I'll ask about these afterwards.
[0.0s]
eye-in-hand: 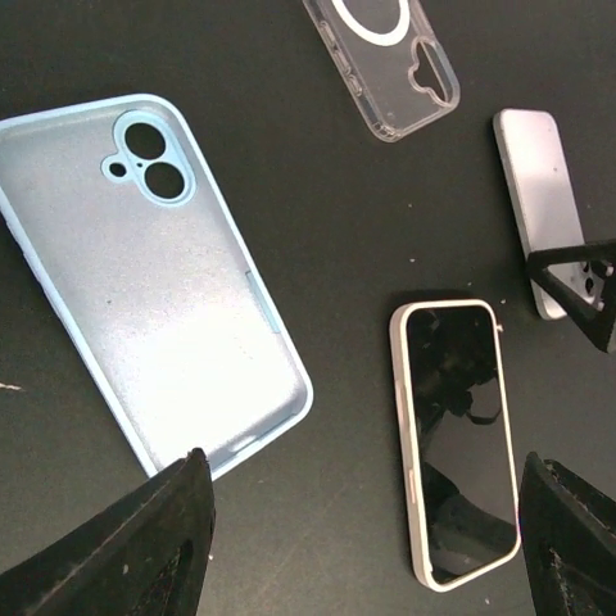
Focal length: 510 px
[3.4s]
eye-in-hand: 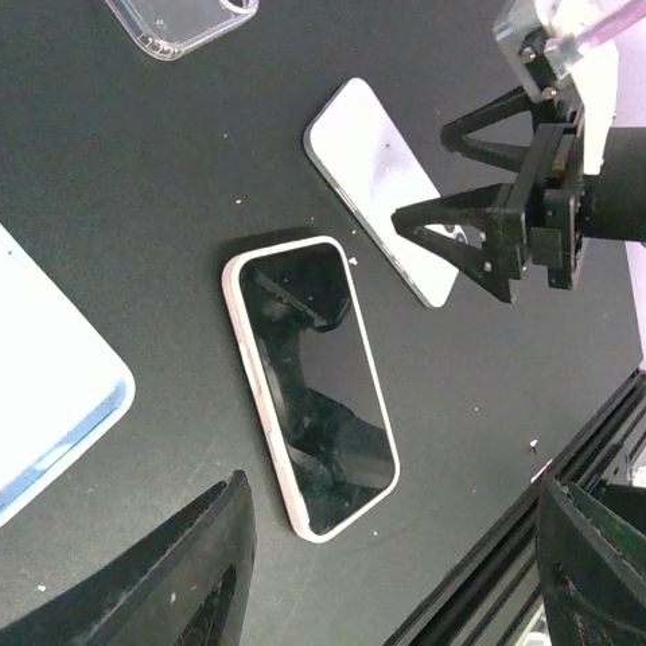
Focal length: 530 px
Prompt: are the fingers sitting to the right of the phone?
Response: Yes

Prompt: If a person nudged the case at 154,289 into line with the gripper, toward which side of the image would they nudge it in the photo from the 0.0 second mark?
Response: Right

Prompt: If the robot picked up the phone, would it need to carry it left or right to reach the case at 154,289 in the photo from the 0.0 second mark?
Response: Left

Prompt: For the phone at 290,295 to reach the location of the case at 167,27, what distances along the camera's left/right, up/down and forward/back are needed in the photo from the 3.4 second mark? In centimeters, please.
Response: 4.9 cm left; 11.7 cm up; 3.3 cm back

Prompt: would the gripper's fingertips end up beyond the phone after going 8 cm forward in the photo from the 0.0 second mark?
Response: No

